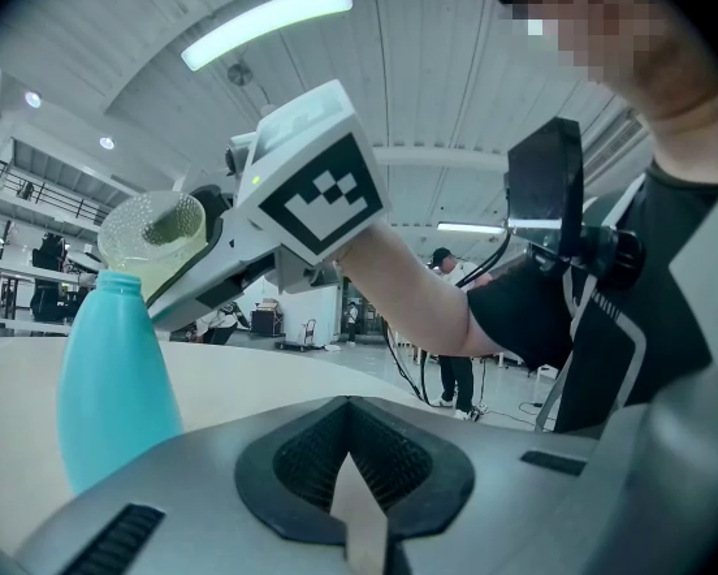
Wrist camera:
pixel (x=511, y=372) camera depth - 3.0 meters.
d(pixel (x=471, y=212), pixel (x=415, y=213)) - 1.0 meters.
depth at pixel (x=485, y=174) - 2.3 meters.
